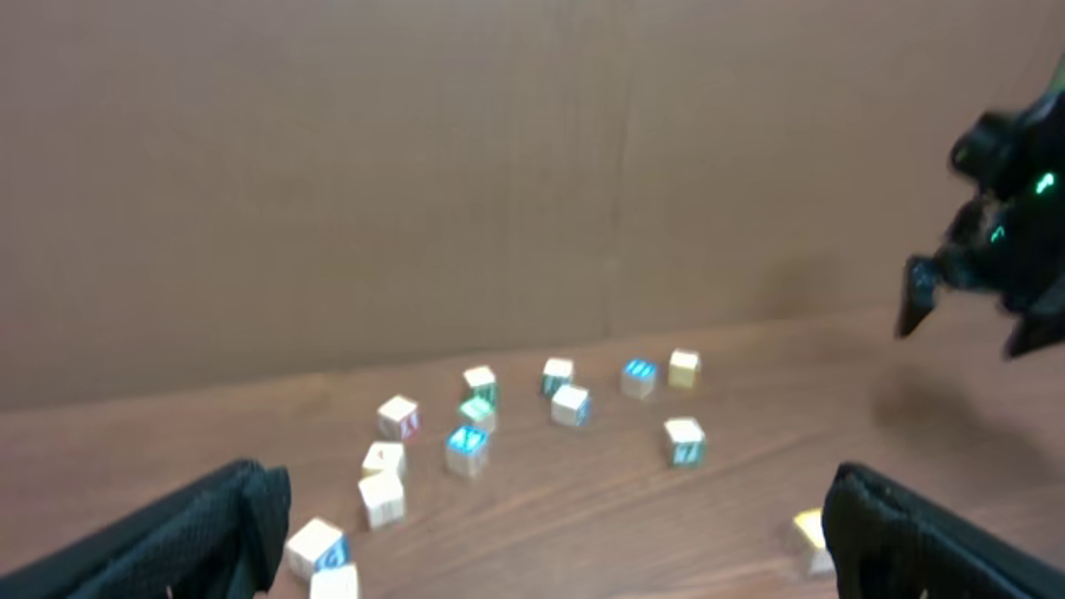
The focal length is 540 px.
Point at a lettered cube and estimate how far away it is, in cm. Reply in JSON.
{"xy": [317, 548], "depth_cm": 39.9}
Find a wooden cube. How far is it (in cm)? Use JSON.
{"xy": [396, 413], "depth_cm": 55.0}
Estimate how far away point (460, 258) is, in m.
0.671
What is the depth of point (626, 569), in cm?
42.3
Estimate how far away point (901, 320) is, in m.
0.574
